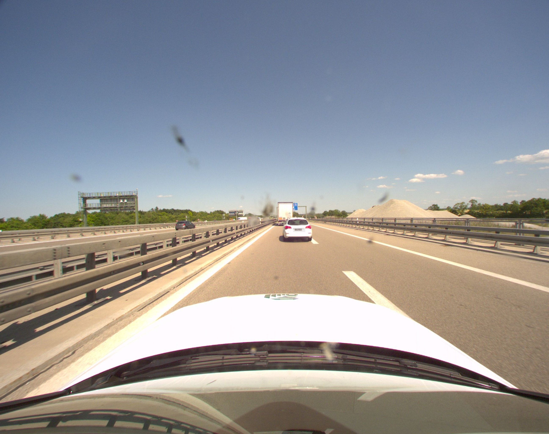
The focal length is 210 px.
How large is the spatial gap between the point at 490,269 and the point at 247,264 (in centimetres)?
690

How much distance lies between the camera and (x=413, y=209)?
73632mm

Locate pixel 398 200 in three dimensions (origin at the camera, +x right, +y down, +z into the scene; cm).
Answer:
(4639, -575, 7913)

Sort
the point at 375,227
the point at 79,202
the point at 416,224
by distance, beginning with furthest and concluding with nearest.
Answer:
the point at 79,202
the point at 375,227
the point at 416,224

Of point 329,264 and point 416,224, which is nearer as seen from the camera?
point 329,264

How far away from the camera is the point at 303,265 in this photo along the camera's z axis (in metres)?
6.31

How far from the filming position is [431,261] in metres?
6.63

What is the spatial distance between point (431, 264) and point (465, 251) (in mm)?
3478

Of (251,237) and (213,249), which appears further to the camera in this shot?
(251,237)

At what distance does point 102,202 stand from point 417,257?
73646mm

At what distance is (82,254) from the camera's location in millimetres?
3258

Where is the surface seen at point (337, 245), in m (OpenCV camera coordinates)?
(2.99, 1.51, 10.41)

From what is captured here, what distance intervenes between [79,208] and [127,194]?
12305 mm

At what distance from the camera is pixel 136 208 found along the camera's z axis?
5636cm

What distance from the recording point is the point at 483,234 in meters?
8.91

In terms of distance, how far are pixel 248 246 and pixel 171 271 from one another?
16.8 ft

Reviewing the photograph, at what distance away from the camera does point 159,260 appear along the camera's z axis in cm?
475

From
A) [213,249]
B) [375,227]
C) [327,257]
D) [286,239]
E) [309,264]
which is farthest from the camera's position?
[375,227]

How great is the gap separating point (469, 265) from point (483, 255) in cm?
226

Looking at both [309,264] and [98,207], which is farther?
[98,207]

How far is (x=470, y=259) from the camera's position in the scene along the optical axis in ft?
22.7

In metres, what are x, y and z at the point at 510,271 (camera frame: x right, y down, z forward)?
(6.10, 1.44, 5.39)

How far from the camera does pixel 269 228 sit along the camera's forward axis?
26882 millimetres
